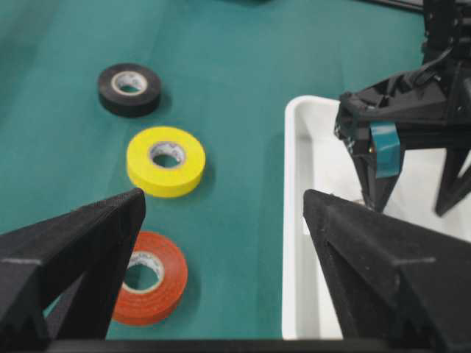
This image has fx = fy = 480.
Tell me the width of the black roll at (137, 99) in the real world. Give it in cm. Roughly is fine. Write numbers in words. Answer: Six centimetres.
Tell me how wide the yellow roll at (160, 182) is. Give it in cm. Roughly is fine. Write numbers in words. Answer: Seven centimetres.
Hey, which is nearer the camera, the black roll at (137, 99) or the teal tape at (386, 141)? Answer: The teal tape.
What is the maximum extent of the teal tape at (386, 141) in cm? Roughly is fine. Write numbers in words. Answer: Four centimetres.
what depth is the yellow roll at (160, 182) at
Give it in cm. Roughly is fine. Write numbers in words. Answer: Forty-three centimetres.
